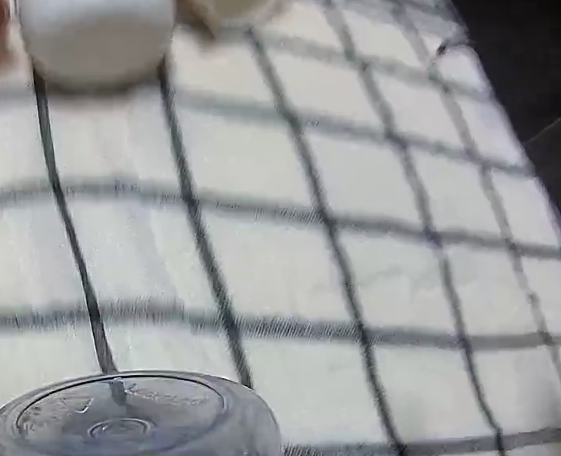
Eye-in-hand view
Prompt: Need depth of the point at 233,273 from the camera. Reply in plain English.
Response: The camera is 195 mm from the point at 233,273.

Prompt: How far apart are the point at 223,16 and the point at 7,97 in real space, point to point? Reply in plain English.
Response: ~111 mm

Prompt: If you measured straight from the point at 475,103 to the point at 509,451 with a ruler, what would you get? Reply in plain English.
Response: Looks like 207 mm.

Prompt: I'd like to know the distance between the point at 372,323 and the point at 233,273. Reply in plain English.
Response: Estimated: 64 mm.

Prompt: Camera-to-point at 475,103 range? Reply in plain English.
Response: 303 mm from the camera.

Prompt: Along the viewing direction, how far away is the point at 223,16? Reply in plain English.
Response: Somewhere near 232 mm.

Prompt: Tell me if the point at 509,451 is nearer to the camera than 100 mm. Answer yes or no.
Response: No

